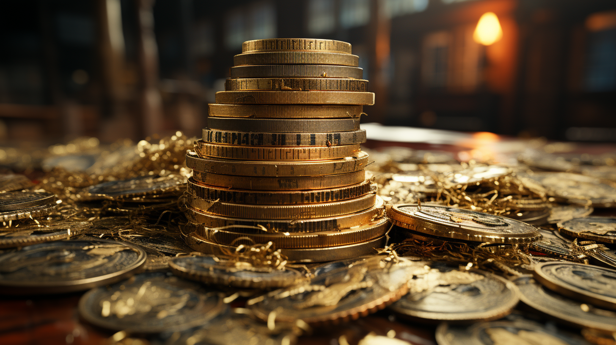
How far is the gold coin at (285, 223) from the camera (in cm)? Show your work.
Edges: (187, 217), (381, 217)
Actual span ≈ 4.2 cm
Span in the image = 381 − 187 = 194 px
Focal length ≈ 680 px
Distance from the camera = focal length × actual span / span in the image = 680 × 4.2 / 194 = 14.7 cm
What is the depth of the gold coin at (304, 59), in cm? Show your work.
Edges: (234, 58), (359, 59)
Actual span ≈ 2.7 cm
Span in the image = √((359 − 234)² + (59 − 58)²) = 125 px
Distance from the camera = focal length × actual span / span in the image = 680 × 2.7 / 125 = 14.7 cm
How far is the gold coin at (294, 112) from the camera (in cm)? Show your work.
Edges: (208, 111), (362, 112)
Actual span ≈ 3.4 cm
Span in the image = √((362 − 208)² + (112 − 111)²) = 154 px
Distance from the camera = focal length × actual span / span in the image = 680 × 3.4 / 154 = 15.0 cm
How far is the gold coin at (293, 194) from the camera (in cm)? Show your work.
Edges: (187, 189), (373, 191)
Actual span ≈ 4.0 cm
Span in the image = √((373 − 187)² + (191 − 189)²) = 186 px
Distance from the camera = focal length × actual span / span in the image = 680 × 4.0 / 186 = 14.6 cm
